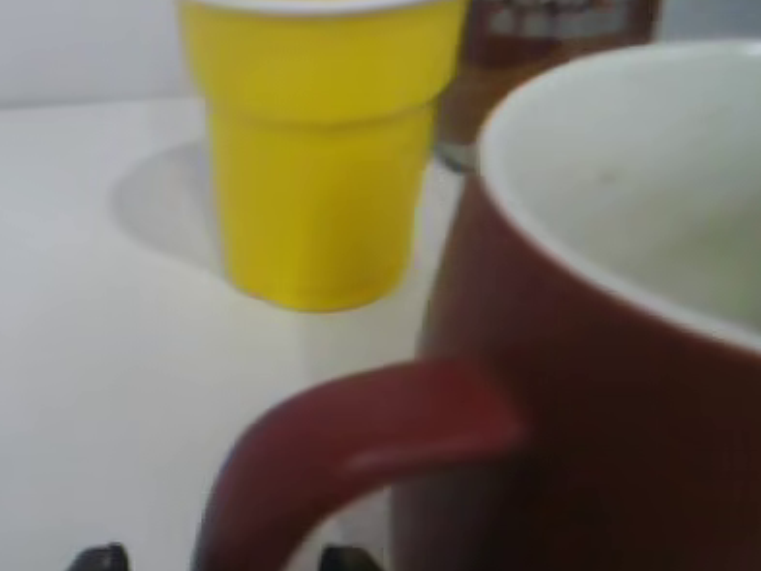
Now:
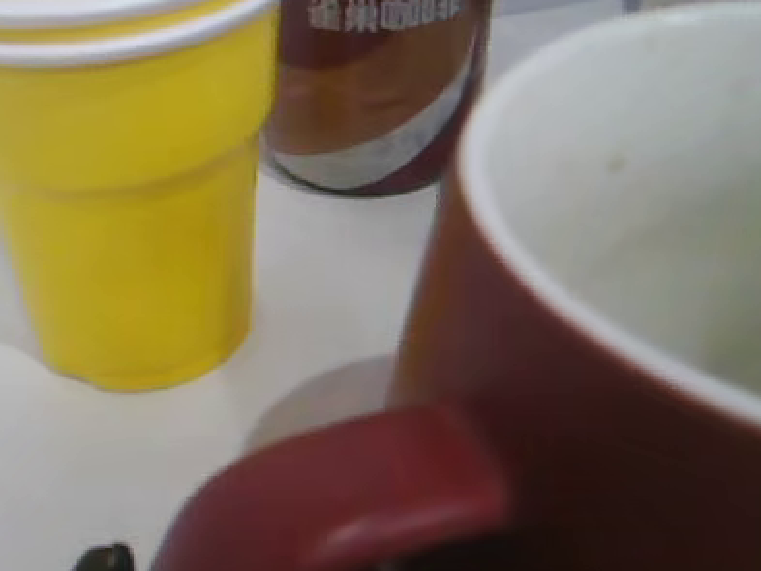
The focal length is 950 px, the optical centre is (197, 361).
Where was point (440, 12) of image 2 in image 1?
[606, 27]
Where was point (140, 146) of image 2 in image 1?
[341, 89]
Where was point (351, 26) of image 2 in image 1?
[526, 33]
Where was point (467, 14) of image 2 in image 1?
[629, 30]
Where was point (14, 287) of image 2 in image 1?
[206, 227]
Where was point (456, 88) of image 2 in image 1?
hidden
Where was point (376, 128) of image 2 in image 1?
hidden
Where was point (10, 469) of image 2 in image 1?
[192, 354]
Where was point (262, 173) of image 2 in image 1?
[428, 162]
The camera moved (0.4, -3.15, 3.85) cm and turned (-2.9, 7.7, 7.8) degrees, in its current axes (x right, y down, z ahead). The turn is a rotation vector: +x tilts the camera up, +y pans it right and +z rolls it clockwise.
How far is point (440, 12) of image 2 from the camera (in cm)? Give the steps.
In image 1: (606, 27)
Lens distortion: small
Corrected for the turn = (606, 27) rotated by (2.9, -7.7, -7.8) degrees = (419, -55)
Parallax in y = -55 - 12 = -67 px
Pixels from centre = -55 - 361 = -416 px
Depth = (focal length * move down - pixels from centre * move ahead) / parallax = (950 * (-3.15) - (-416) * 3.85) / (-67) = (-2992.5 - (-1601.6)) / (-67) = -1390.9 / (-67) = 20.8 cm
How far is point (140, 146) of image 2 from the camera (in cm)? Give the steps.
In image 1: (341, 89)
Lens distortion: small
Corrected for the turn = (341, 89) rotated by (2.9, -7.7, -7.8) degrees = (172, 30)
Parallax in y = 30 - 146 = -116 px
Pixels from centre = 30 - 361 = -331 px
Depth = (focal length * move down - pixels from centre * move ahead) / parallax = (950 * (-3.15) - (-331) * 3.85) / (-116) = (-2992.5 - (-1274.35)) / (-116) = -1718.15 / (-116) = 14.8 cm
